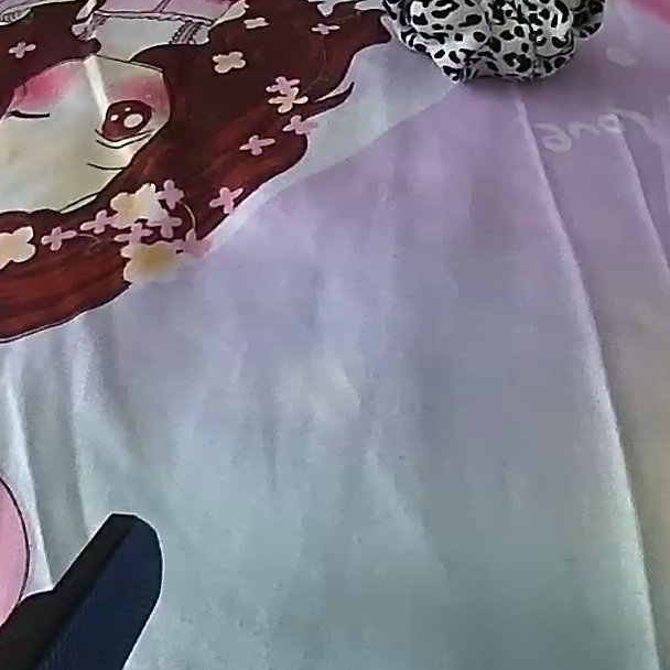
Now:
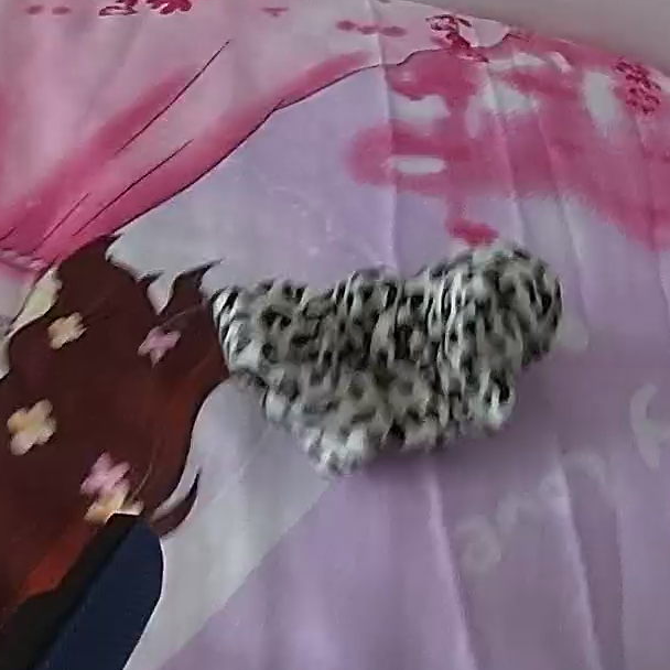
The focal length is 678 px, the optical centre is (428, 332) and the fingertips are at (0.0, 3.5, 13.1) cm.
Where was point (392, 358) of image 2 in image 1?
[491, 16]
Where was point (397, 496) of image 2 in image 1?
[493, 103]
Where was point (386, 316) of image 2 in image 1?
out of view
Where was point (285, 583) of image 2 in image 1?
[412, 137]
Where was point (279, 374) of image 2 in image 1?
[411, 13]
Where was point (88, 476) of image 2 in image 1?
[271, 84]
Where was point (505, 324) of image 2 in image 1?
out of view
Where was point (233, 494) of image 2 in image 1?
[376, 93]
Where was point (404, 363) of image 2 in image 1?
[499, 17]
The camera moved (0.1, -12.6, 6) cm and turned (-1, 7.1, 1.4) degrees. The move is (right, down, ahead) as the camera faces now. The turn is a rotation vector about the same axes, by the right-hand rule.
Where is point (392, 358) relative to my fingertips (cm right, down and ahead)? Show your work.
Match in image 1: (491, 16)
Lens distortion: too large to triangulate
Estimated depth ≈ 16.4 cm
Right of the camera = (x - centre x) × depth / focal length = (392 - 428) × 16.4 / 678 = -0.9 cm
Down from the camera = (y - centre y) × depth / focal length = (358 - 332) × 16.4 / 678 = 0.6 cm
Offset = (right, down, depth) - fingertips = (-0.9, 0.6, 16.4) - (0.0, 3.5, 13.1) = (-0.9, -2.9, 3.3) cm
Between the fingers? no
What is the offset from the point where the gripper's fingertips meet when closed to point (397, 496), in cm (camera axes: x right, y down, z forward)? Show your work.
Match in image 1: (493, 103)
Lens distortion: small
With the camera's turn undone = (493, 103) rotated by (1, -7.1, -1.4) degrees = (403, 90)
Disparity in y = 90 - 496 = -406 px
Pixels from centre = 90 - 332 = -242 px
Depth = (focal length × move down - pixels from centre × move ahead) / disparity = (678 × (-12.6) - (-242) × 6) / (-406) = (-8542.8 - (-1452)) / (-406) = -7090.8 / (-406) = 17.5 cm
Right of the camera = (x - centre x) × depth / focal length = (397 - 428) × 17.5 / 678 = -0.8 cm
Down from the camera = (y - centre y) × depth / focal length = (496 - 332) × 17.5 / 678 = 4.2 cm
Offset = (right, down, depth) - fingertips = (-0.8, 4.2, 17.5) - (0.0, 3.5, 13.1) = (-0.8, 0.7, 4.4) cm
Between the fingers? no
